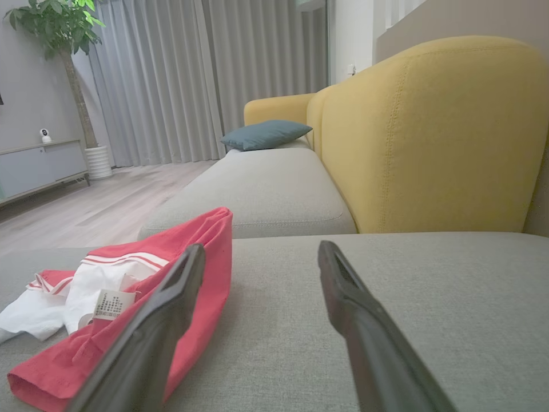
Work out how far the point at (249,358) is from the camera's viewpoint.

approx. 233 mm

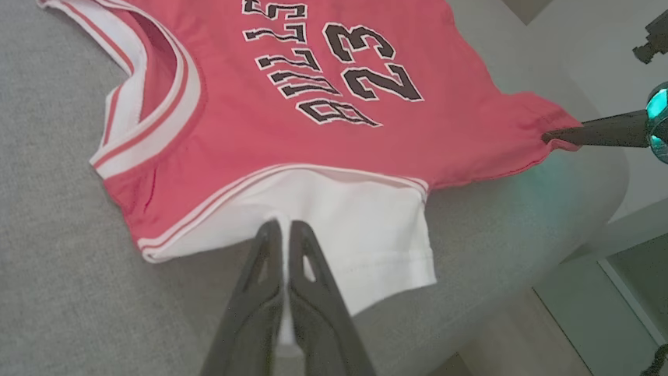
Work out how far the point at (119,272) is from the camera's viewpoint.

approx. 180 mm

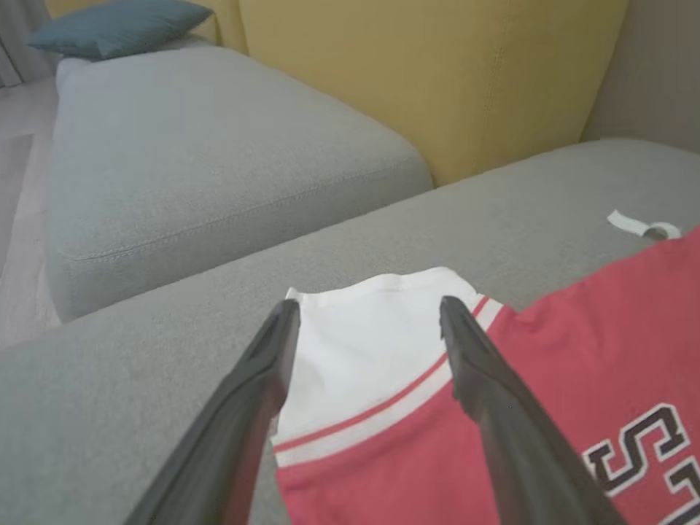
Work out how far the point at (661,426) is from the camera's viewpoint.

approx. 173 mm

